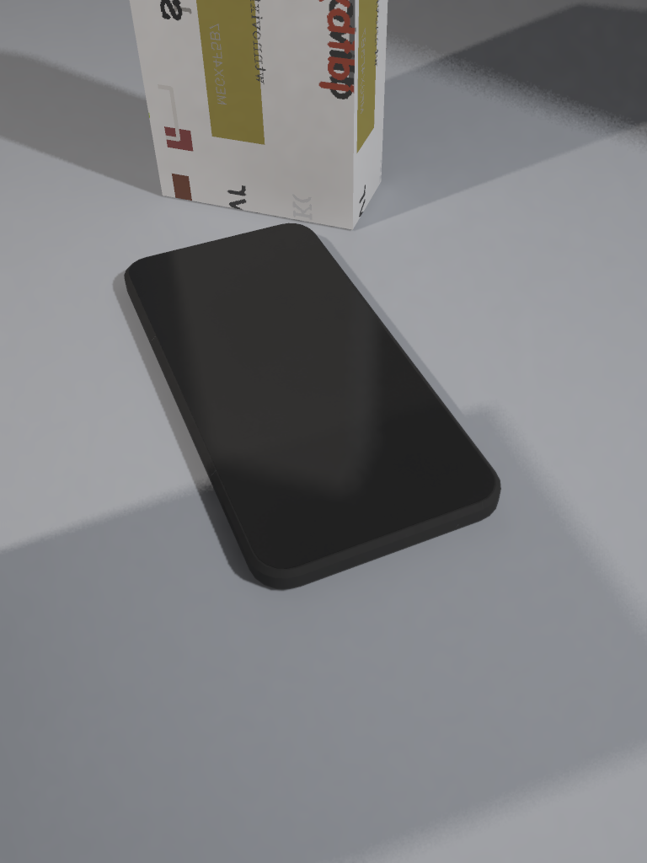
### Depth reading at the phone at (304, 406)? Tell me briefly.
About 10.3 in.

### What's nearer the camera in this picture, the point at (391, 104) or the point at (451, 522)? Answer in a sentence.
That's the point at (451, 522).

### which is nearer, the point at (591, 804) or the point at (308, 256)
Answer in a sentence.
That's the point at (591, 804).

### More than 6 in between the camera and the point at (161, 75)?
yep

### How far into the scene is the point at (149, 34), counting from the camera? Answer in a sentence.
That's 12.3 in.

